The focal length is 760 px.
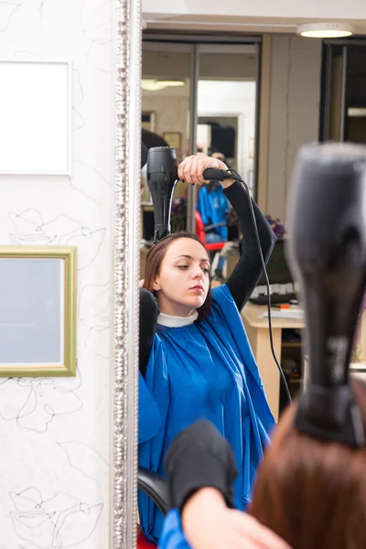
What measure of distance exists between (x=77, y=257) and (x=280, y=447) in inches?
35.2

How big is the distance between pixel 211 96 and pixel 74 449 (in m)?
0.73

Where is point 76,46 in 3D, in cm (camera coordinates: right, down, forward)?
(-19, -40, 133)

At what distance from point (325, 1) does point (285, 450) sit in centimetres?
109

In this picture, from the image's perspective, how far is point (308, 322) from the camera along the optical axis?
1.64 feet

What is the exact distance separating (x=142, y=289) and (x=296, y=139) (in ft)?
2.02

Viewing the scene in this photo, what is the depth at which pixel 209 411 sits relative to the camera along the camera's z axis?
1350 mm

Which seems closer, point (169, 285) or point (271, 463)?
point (271, 463)

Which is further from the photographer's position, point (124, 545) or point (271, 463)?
point (124, 545)

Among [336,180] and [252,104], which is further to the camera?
[252,104]

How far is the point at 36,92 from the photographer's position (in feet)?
4.39

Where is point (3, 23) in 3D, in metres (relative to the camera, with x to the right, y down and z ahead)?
(-0.32, -0.44, 1.33)

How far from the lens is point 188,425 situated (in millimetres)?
1354

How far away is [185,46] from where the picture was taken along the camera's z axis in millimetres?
1470

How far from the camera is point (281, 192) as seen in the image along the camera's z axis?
209 cm

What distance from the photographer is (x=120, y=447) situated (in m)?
1.40

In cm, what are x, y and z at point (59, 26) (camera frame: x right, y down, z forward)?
(-22, -44, 133)

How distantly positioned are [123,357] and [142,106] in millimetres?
450

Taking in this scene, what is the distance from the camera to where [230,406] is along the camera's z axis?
1367mm

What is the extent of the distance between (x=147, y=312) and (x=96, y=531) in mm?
442

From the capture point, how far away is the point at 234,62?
1610 millimetres
